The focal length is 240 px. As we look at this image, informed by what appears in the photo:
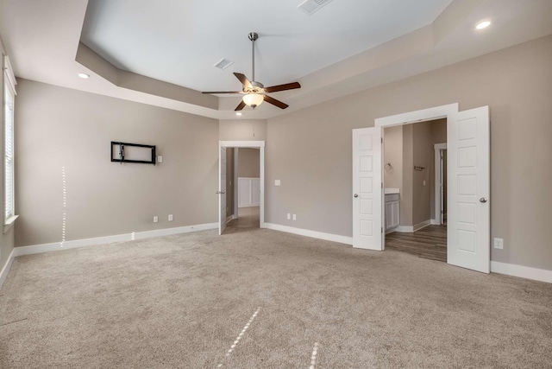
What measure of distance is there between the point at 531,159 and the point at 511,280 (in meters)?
1.41

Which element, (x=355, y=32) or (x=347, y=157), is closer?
(x=355, y=32)

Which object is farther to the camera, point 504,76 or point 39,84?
point 39,84

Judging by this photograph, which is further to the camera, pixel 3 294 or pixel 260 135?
pixel 260 135

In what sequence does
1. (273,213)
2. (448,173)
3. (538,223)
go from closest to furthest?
(538,223) < (448,173) < (273,213)

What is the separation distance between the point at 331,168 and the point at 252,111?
7.25ft

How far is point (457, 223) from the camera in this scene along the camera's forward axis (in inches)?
129

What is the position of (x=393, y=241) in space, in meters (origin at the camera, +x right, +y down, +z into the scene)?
(2.28, 1.10, 4.69)

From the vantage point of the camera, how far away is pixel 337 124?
4703 millimetres

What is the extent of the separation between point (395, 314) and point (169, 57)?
4.39 m

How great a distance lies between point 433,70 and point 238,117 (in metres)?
4.04

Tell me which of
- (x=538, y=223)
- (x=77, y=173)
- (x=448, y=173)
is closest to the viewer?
(x=538, y=223)

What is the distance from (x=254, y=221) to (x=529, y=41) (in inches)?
242

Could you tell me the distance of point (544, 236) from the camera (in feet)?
8.97

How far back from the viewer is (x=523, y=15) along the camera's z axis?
7.85 ft

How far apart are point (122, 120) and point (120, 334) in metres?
4.14

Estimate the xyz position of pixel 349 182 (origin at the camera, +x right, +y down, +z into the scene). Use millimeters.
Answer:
(1374, -32, 4520)

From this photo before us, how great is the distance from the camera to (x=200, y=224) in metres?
5.80

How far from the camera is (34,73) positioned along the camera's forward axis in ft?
11.8

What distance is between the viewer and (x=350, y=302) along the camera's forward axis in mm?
2285

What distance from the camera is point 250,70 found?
4.21m

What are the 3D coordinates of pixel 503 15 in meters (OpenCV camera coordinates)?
(2.22, -1.65, 2.37)

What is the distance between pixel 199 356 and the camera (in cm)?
157
